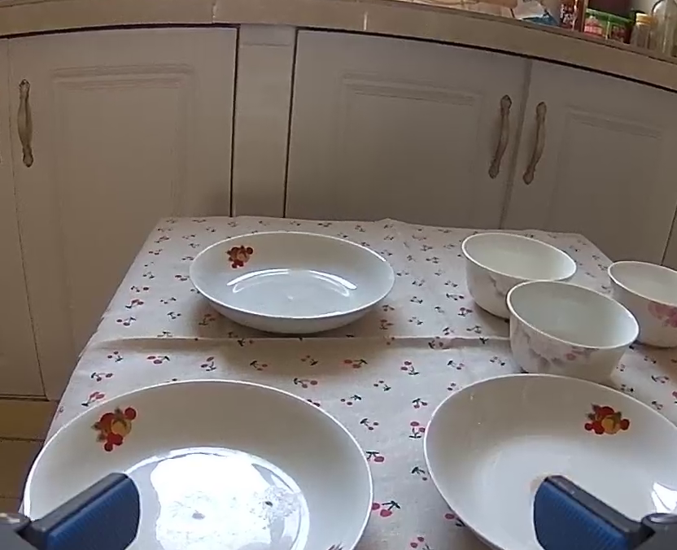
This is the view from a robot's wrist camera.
camera to pixel (329,246) longer than camera to pixel (400,429)? Answer: Yes
How far off is pixel (661,497) from whoever took this picture? (in mm) Leave out the unit. Answer: 314
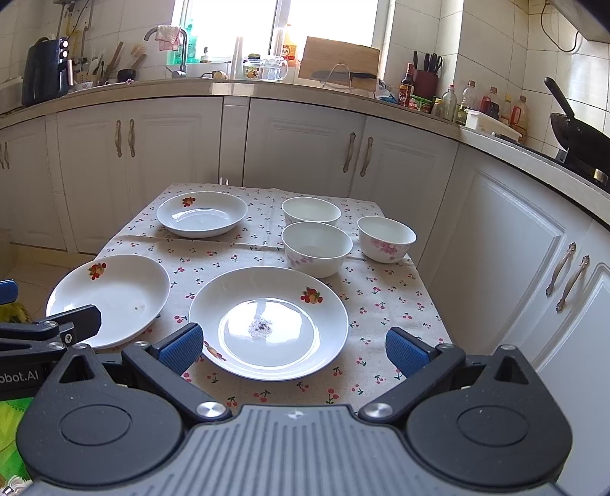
camera to pixel (394,151) longer than camera to pixel (134,474)? Answer: Yes
How far off is pixel (326,400) from whoever took this picture? (in mm) Leave out the unit. Answer: 260
